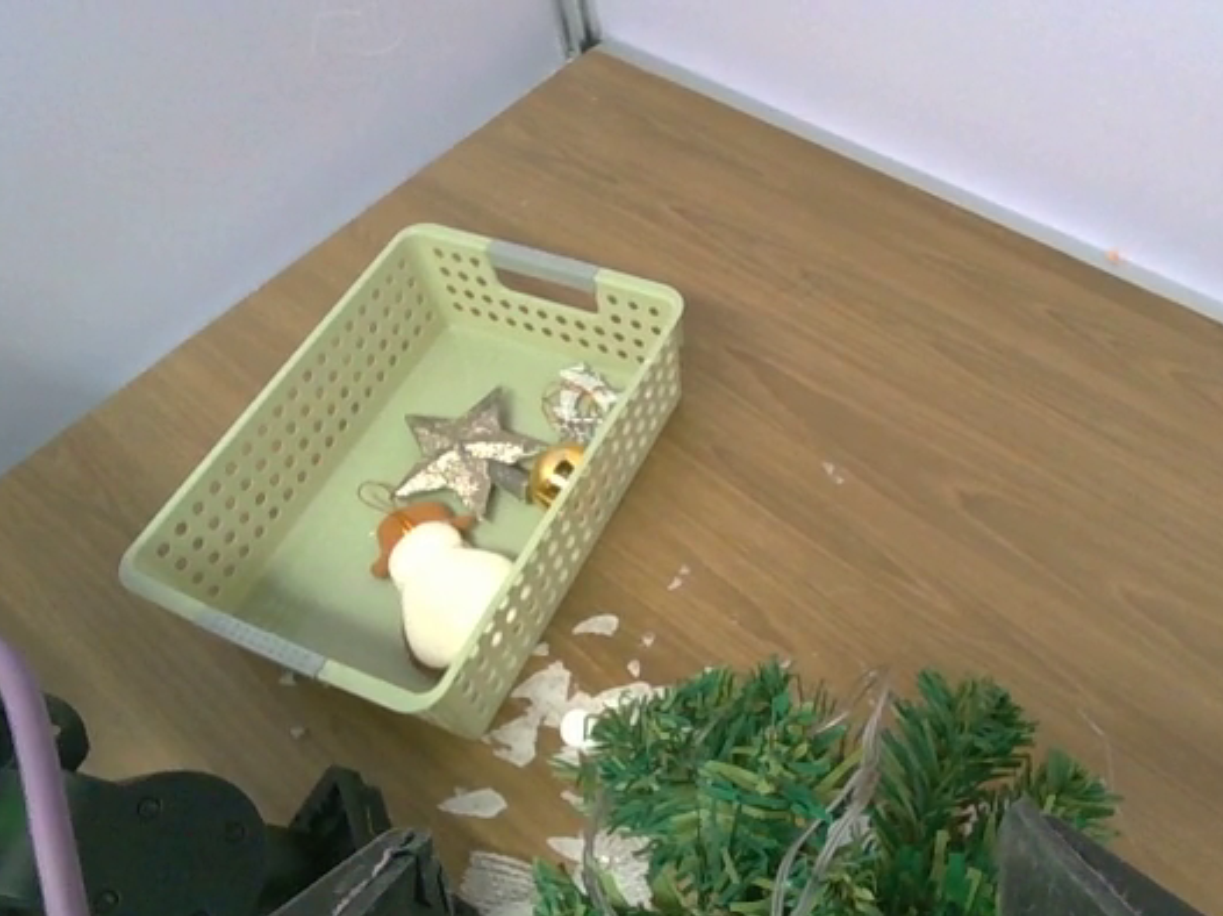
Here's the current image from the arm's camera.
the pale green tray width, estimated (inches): 8
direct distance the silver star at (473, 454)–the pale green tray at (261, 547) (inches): 6
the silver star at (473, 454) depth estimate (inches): 23
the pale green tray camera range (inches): 22
